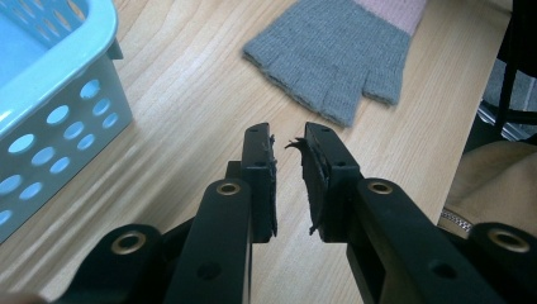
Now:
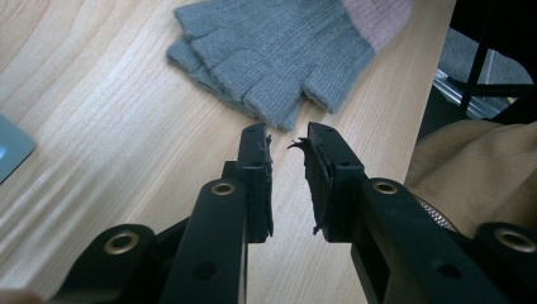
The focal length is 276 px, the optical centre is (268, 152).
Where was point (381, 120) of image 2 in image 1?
[431, 129]
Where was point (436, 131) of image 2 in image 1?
[474, 150]
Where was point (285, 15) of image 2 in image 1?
[347, 24]
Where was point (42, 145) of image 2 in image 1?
[137, 118]
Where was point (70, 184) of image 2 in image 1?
[157, 154]
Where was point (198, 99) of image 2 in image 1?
[267, 92]
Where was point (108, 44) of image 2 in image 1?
[193, 38]
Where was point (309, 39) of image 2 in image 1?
[368, 48]
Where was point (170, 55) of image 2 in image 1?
[245, 50]
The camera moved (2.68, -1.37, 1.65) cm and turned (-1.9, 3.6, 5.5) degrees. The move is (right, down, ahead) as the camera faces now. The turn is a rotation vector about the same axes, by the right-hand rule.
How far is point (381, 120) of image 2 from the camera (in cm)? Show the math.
Same point in image 1: (431, 129)
Lens distortion: small
With the camera's turn undone = (431, 129) rotated by (1.9, -3.6, -5.5) degrees = (406, 106)
Disparity in x = 406 − 381 = 25 px
Pixels from centre = 406 − 268 = 138 px
Depth = (focal length × move right − pixels from centre × move ahead) / disparity = (276 × 2.68 − 138 × 1.65) / 25 = (739.68 − 227.7) / 25 = 511.98 / 25 = 20.5 cm
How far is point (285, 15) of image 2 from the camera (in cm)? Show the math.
Same point in image 1: (347, 24)
Lens distortion: small
With the camera's turn undone = (347, 24) rotated by (1.9, -3.6, -5.5) degrees = (317, 8)
Disparity in x = 317 − 285 = 32 px
Pixels from centre = 317 − 268 = 49 px
Depth = (focal length × move right − pixels from centre × move ahead) / disparity = (276 × 2.68 − 49 × 1.65) / 32 = (739.68 − 80.85) / 32 = 658.83 / 32 = 20.6 cm
